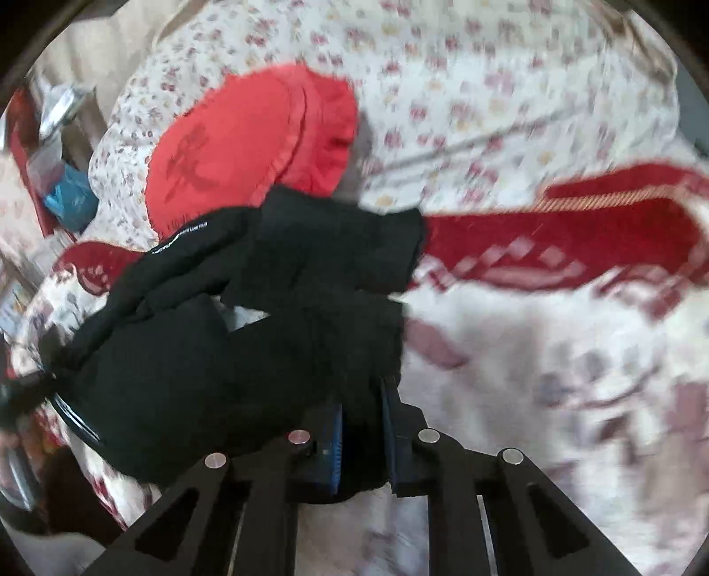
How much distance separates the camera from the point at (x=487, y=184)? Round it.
0.33 meters, roughly.
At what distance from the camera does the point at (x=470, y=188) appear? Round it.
I'd say 0.35 meters.
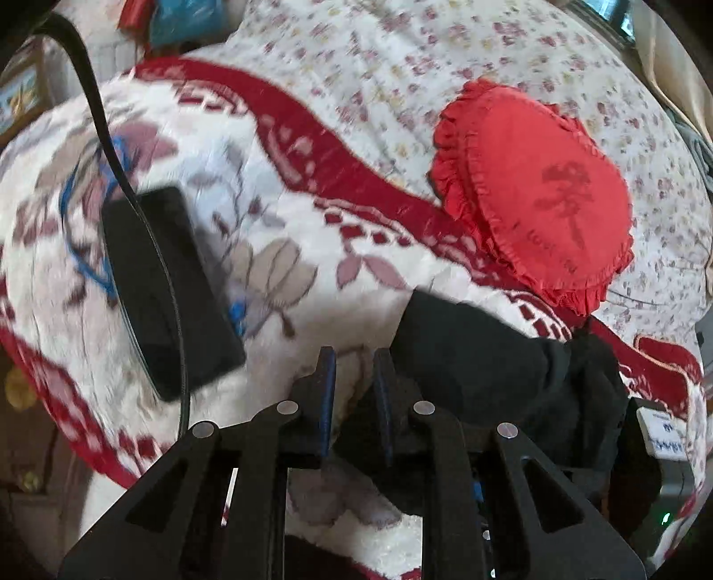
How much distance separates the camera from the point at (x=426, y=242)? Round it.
0.31 meters, roughly.
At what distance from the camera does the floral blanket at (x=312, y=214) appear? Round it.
I'd say 0.30 meters.
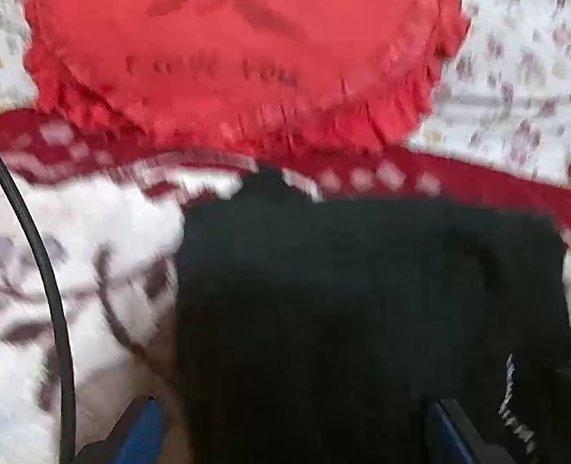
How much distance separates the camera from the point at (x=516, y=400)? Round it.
0.13 meters, roughly.
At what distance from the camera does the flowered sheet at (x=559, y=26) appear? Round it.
I'd say 0.48 meters.
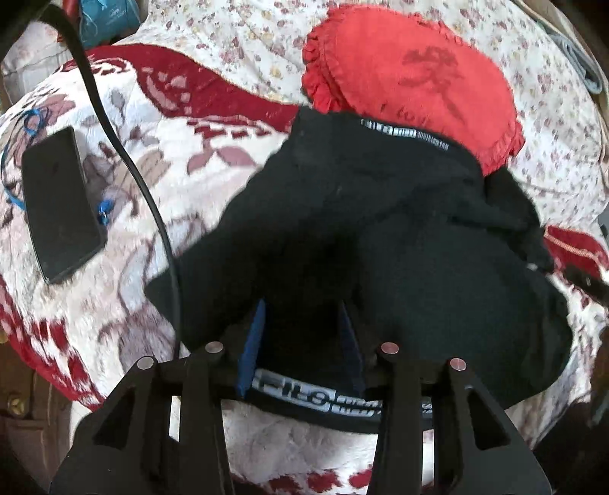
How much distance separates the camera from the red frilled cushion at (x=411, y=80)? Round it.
0.23 meters, roughly.
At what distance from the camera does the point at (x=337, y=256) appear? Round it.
I'd say 0.15 meters.
